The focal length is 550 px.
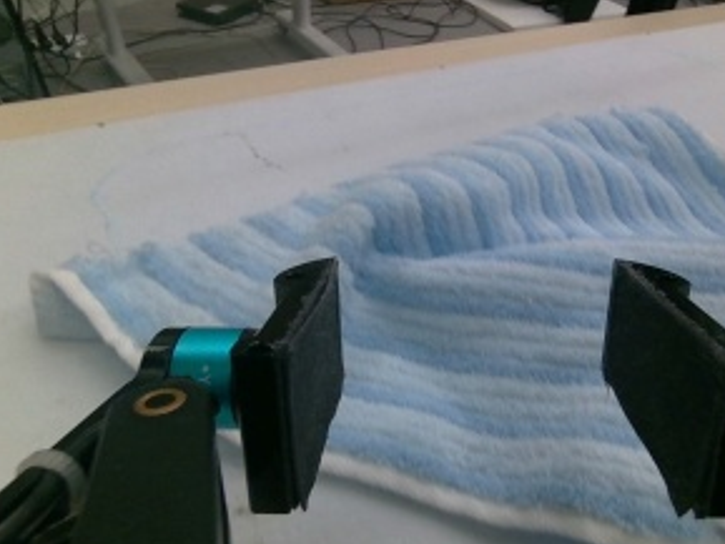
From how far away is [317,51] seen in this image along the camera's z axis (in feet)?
5.86

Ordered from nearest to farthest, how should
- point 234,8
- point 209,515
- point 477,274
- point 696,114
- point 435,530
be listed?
1. point 209,515
2. point 435,530
3. point 477,274
4. point 696,114
5. point 234,8

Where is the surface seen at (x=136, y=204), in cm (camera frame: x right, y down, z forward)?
(-9.2, -2.8, 23.6)

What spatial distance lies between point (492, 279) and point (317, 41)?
180.8cm

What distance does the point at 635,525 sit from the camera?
139 millimetres

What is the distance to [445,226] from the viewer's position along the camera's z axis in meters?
0.20

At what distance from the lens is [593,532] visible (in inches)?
5.52

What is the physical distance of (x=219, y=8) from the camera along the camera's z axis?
6.545ft

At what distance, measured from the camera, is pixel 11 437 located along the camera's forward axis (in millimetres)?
160

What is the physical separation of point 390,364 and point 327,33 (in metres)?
2.01

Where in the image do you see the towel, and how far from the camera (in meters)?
(492, 352), 0.174 meters

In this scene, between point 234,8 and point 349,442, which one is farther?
point 234,8

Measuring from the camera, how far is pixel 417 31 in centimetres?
204.2

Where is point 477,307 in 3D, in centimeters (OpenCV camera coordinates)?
(3.9, 1.2, 17.9)

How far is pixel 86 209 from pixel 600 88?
0.30 m

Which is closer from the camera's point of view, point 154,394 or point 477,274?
point 154,394

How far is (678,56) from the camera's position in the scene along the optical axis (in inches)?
15.28

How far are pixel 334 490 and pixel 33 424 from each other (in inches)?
3.44
